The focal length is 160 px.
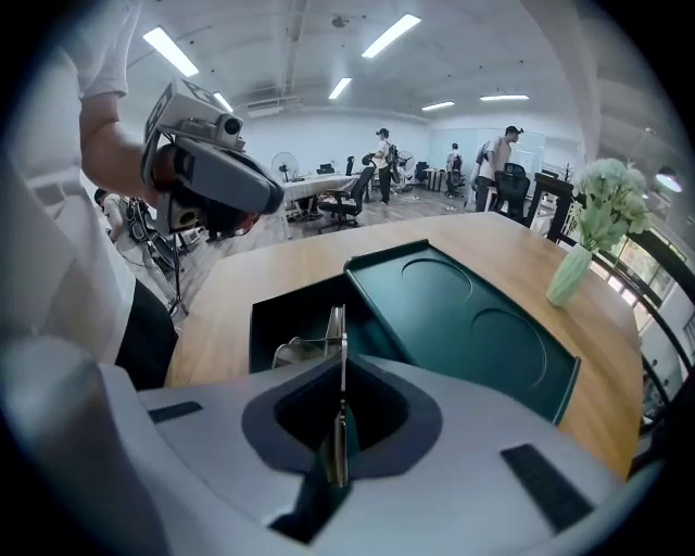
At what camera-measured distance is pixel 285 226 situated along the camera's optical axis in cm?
263.5

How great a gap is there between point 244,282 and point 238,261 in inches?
4.70

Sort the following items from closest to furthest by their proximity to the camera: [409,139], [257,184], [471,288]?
[257,184] < [471,288] < [409,139]

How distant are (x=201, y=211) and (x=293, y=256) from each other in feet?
0.814

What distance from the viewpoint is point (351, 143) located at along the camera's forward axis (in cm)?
415.8

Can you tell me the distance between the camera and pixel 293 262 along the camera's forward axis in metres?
0.360

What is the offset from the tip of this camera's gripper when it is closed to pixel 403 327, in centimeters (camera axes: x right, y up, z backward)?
(5.6, 0.8, -2.6)

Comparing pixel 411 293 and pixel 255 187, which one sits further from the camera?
pixel 411 293

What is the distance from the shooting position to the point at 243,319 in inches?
9.18

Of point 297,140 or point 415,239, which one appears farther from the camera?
point 297,140

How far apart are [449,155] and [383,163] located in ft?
8.844

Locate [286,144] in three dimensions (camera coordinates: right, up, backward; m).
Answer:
(-1.732, 3.764, -3.850)

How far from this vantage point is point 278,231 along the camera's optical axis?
271.4 cm

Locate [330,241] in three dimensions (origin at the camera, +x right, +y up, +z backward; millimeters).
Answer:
(-41, 89, -431)

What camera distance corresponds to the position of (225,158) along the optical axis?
0.084 meters

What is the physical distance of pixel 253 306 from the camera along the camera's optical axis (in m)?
0.172

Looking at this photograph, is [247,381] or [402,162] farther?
[402,162]

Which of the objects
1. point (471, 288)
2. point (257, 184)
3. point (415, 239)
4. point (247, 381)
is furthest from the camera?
point (415, 239)

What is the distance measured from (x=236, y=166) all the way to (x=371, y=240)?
1.192 feet

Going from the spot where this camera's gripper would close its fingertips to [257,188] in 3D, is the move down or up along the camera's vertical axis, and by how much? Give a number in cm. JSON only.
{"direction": "up", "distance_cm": 11.0}

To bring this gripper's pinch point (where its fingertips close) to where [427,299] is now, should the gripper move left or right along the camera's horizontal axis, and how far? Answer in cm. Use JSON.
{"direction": "right", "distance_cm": 8.8}

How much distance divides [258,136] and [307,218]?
11.025 feet

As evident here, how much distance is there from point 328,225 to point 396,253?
2434 mm

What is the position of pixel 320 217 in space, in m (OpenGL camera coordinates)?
(-0.495, 1.125, -3.095)

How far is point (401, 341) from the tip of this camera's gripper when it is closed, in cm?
5.4

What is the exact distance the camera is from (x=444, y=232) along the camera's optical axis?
441mm

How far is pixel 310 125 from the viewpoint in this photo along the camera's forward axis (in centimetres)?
369.2
